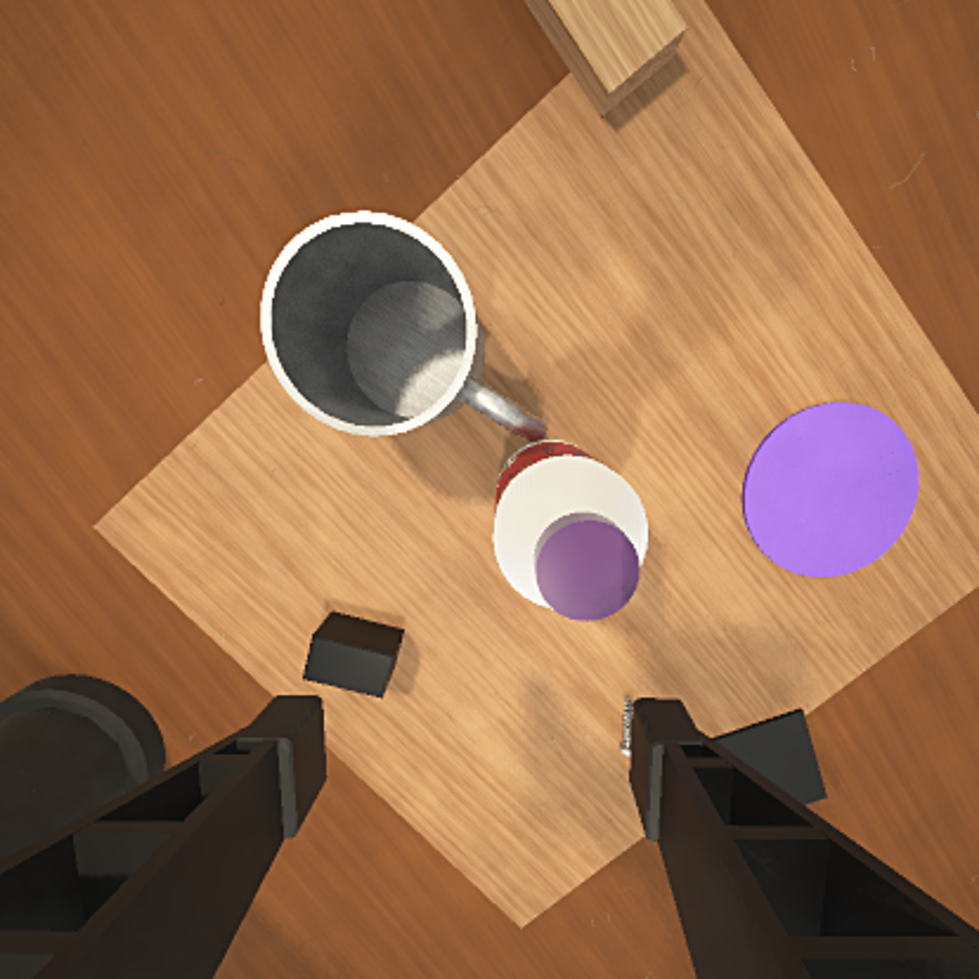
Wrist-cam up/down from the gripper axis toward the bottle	up
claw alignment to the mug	60 mm left and 107 mm up
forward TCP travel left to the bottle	53 mm
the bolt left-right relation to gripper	right
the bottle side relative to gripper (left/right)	right
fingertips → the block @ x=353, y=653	183 mm
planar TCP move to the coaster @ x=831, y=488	170 mm right and 30 mm up
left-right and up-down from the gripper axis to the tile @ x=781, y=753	158 mm right and 124 mm down
